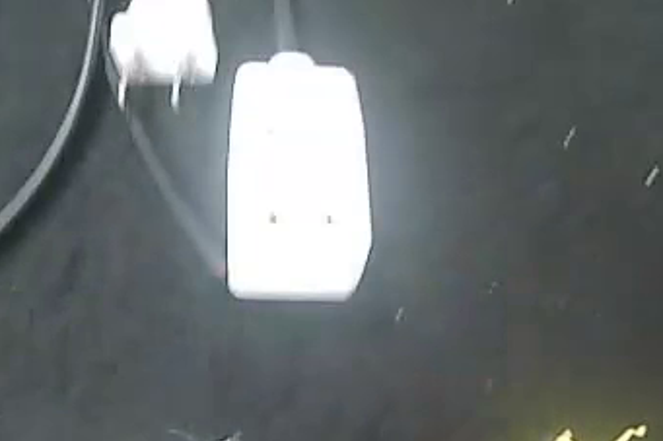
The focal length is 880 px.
The white socket near x=296, y=181: how wide? 30 mm
i need the depth for the white socket near x=296, y=181 190 mm
Report the depth value at the loose plug near x=162, y=35. 210 mm
